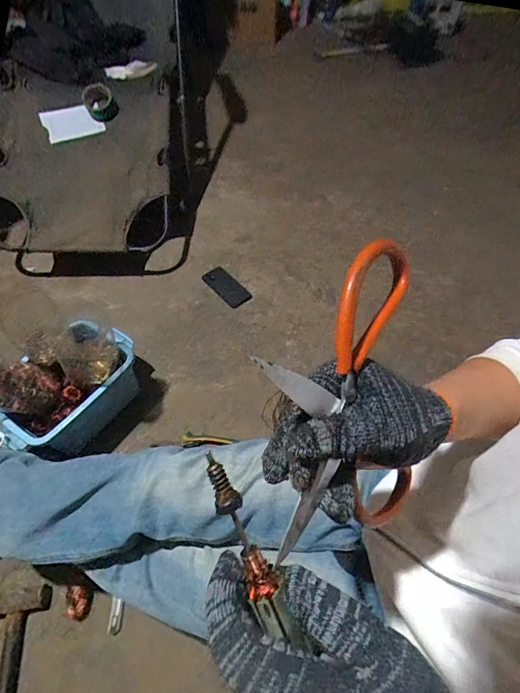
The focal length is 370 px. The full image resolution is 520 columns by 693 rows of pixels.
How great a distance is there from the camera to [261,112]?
1.202m

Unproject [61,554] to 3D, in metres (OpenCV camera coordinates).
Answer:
(-0.295, 0.310, 0.545)

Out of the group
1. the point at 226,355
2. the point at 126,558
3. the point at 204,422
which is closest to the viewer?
the point at 126,558

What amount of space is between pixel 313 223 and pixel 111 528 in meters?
1.038

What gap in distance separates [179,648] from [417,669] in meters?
0.662

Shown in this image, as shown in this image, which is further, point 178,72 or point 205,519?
point 178,72

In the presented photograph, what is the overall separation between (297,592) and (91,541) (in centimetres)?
46.4

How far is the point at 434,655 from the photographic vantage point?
26.7 cm

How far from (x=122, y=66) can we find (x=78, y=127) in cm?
20.3

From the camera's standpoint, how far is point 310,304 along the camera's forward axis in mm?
1076

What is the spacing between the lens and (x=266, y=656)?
157 millimetres

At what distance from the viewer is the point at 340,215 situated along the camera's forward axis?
1234mm

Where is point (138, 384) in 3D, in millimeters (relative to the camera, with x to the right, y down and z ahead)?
(-288, 90, 869)

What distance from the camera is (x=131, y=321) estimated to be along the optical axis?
0.972m

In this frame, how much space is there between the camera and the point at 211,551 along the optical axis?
0.528 metres

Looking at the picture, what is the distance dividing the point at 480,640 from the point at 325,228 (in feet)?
3.775

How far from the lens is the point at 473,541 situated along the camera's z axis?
298mm

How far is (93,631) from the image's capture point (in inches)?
25.46

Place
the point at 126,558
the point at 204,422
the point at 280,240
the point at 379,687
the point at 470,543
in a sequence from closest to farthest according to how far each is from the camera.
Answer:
the point at 379,687
the point at 470,543
the point at 126,558
the point at 204,422
the point at 280,240

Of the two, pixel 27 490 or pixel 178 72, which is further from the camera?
pixel 178 72

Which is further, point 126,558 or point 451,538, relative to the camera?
point 126,558

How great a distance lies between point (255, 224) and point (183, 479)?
90.2 centimetres

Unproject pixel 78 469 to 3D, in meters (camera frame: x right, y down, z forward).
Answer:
(-0.289, 0.195, 0.582)
